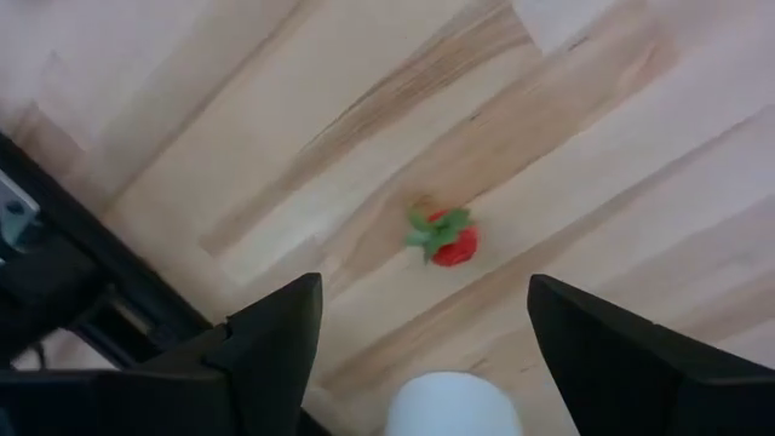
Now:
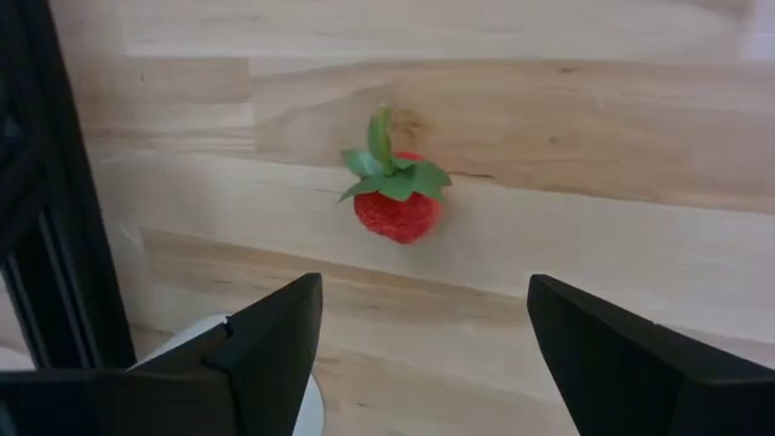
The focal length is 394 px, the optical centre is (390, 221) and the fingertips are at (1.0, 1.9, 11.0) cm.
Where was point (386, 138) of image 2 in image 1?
[420, 215]
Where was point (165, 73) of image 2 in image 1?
[272, 276]
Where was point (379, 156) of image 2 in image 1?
[425, 229]
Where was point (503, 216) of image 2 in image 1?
[509, 203]
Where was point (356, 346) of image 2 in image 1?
[491, 337]
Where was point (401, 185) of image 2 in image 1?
[448, 233]
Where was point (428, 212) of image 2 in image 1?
[472, 235]
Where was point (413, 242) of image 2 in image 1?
[476, 254]
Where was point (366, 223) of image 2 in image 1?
[446, 265]
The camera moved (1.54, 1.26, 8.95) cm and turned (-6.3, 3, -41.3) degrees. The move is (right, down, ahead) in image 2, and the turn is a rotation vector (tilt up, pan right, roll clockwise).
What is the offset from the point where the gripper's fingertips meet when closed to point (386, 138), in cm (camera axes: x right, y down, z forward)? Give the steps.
Same point in image 1: (420, 215)
Lens distortion: small
Corrected for the turn = (420, 215) rotated by (6.3, -3, 41.3) degrees = (413, 189)
Disparity in y = 189 - 138 = 51 px
Pixels from centre = 189 - 221 = -32 px
Depth = (focal length * move down - pixels from centre * move ahead) / disparity = (394 * 1.26 - (-32) * 8.95) / 51 = (496.44 - (-286.4)) / 51 = 782.84 / 51 = 15.3 cm
Right of the camera = (x - centre x) * depth / focal length = (386 - 390) * 15.3 / 394 = -0.2 cm
Down from the camera = (y - centre y) * depth / focal length = (138 - 221) * 15.3 / 394 = -3.2 cm
Offset = (right, down, depth) - fingertips = (-0.2, -3.2, 15.3) - (1.0, 1.9, 11.0) = (-1.2, -5.1, 4.3) cm
Between the fingers? no
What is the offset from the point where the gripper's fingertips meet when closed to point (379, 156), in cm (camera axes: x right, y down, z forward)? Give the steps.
Same point in image 1: (425, 229)
Lens distortion: small
Corrected for the turn = (425, 229) rotated by (6.3, -3, 41.3) degrees = (407, 203)
Disparity in y = 203 - 156 = 47 px
Pixels from centre = 203 - 221 = -18 px
Depth = (focal length * move down - pixels from centre * move ahead) / disparity = (394 * 1.26 - (-18) * 8.95) / 47 = (496.44 - (-161.1)) / 47 = 657.54 / 47 = 14.0 cm
Right of the camera = (x - centre x) * depth / focal length = (379 - 390) * 14.0 / 394 = -0.4 cm
Down from the camera = (y - centre y) * depth / focal length = (156 - 221) * 14.0 / 394 = -2.3 cm
Offset = (right, down, depth) - fingertips = (-0.4, -2.3, 14.0) - (1.0, 1.9, 11.0) = (-1.4, -4.2, 3.0) cm
Between the fingers? no
